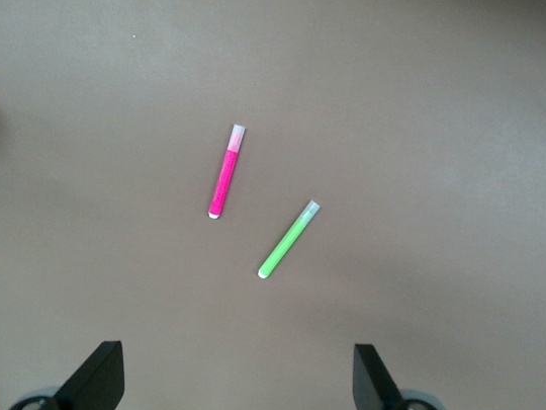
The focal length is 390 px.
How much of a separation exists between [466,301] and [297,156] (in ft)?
1.068

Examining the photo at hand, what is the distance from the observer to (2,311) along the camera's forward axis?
590 mm

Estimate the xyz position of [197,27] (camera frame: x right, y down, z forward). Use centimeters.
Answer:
(-9.9, -23.3, 51.6)

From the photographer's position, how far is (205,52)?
0.521 metres

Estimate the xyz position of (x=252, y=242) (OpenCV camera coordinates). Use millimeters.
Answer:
(-30, 54, 562)

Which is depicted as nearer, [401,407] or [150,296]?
[401,407]

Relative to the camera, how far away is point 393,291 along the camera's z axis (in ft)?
1.869

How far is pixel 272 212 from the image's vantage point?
55.4 centimetres

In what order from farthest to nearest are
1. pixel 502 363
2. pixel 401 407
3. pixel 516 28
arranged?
pixel 502 363 → pixel 516 28 → pixel 401 407

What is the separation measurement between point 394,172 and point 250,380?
38.0cm

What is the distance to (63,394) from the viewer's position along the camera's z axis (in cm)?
11.1

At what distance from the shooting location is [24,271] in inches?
22.76

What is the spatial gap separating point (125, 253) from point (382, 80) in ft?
1.425

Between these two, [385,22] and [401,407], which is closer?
[401,407]

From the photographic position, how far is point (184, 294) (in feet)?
1.896

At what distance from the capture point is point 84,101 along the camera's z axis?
0.535 meters

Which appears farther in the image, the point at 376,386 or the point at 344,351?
the point at 344,351

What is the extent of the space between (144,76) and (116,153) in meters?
0.112

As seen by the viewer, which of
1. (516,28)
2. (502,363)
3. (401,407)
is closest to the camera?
(401,407)

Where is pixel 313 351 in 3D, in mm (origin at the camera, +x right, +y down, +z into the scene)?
(62, 222, 588)

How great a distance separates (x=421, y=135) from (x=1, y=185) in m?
0.598

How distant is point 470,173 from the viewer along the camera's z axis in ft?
1.769

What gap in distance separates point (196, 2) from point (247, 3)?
0.066 meters
